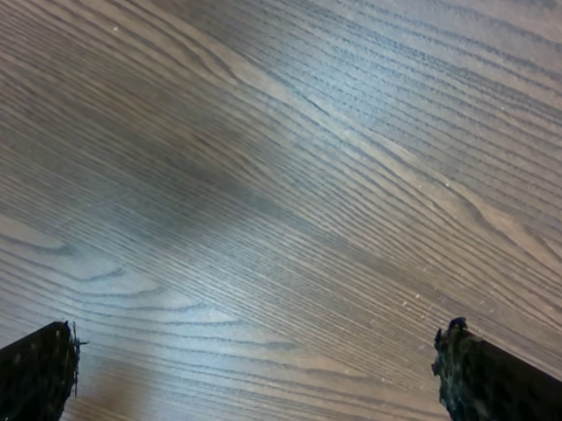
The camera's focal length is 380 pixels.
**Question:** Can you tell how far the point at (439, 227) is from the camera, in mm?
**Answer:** 276

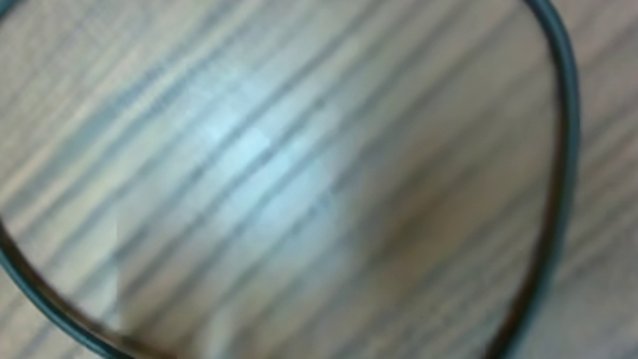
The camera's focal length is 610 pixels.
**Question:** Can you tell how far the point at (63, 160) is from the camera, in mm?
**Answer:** 157

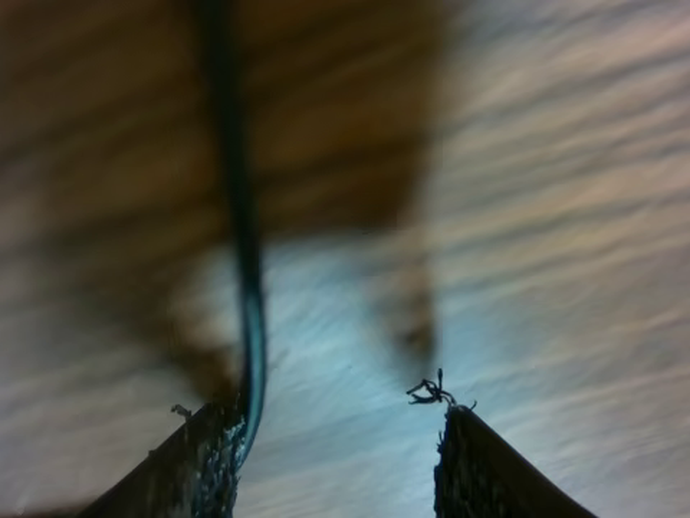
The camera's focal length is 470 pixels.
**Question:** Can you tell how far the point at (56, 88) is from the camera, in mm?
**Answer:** 67

